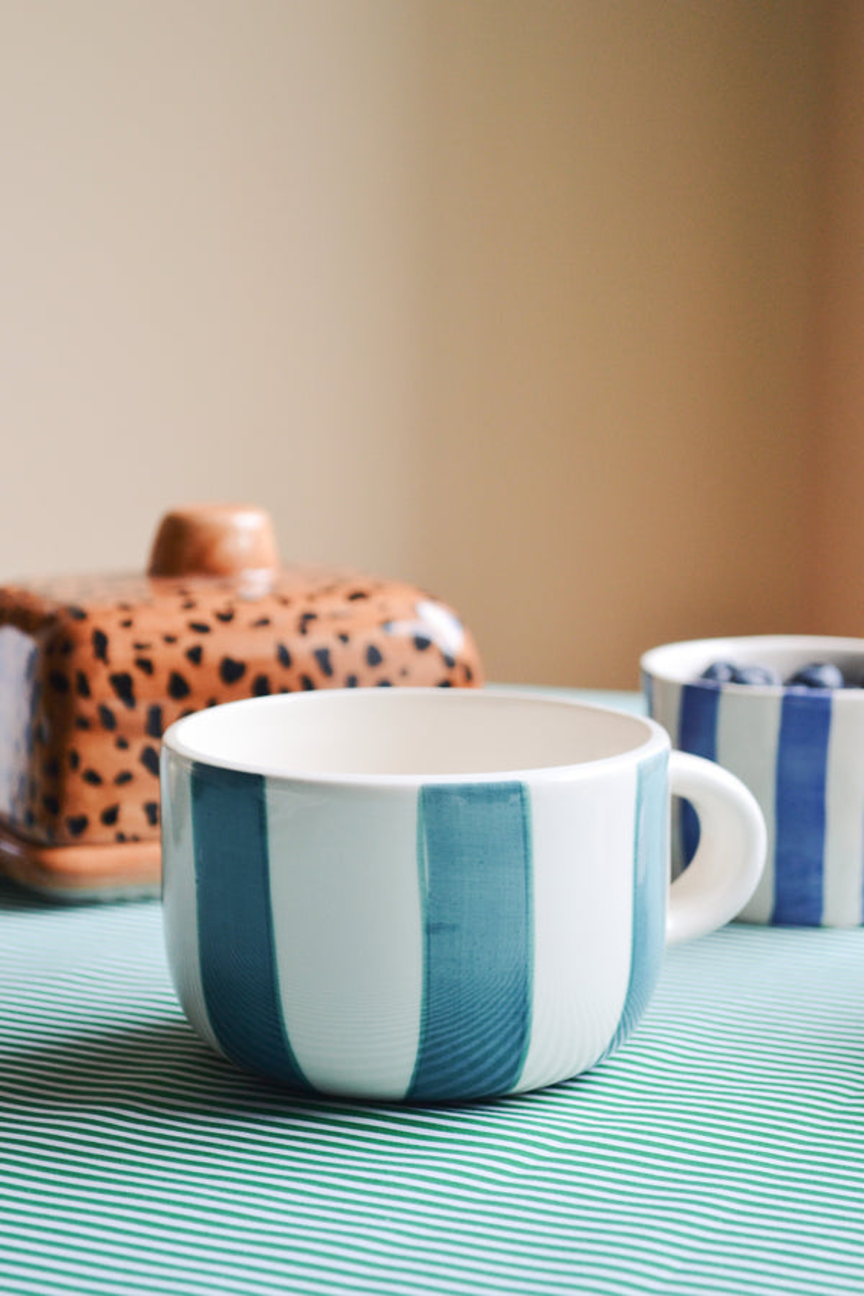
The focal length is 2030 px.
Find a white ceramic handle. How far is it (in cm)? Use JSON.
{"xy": [716, 848], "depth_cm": 44.8}
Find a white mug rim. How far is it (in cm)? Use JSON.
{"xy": [403, 781], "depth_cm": 39.1}
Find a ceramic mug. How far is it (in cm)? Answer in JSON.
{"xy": [431, 883], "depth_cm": 39.1}
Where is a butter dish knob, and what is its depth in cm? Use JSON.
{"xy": [213, 542], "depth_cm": 61.2}
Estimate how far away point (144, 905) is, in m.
0.56
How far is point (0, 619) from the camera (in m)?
0.58
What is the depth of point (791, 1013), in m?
0.46
